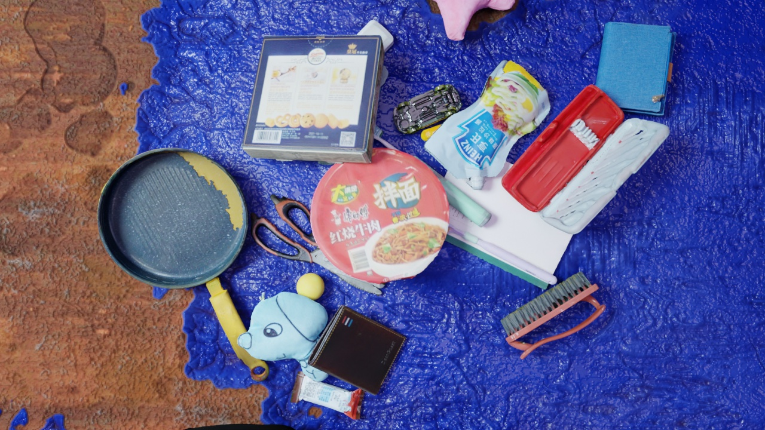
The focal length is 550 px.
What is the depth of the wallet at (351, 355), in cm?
77.7
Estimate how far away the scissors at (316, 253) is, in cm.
81.3
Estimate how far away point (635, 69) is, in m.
0.803
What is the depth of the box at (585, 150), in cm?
78.0
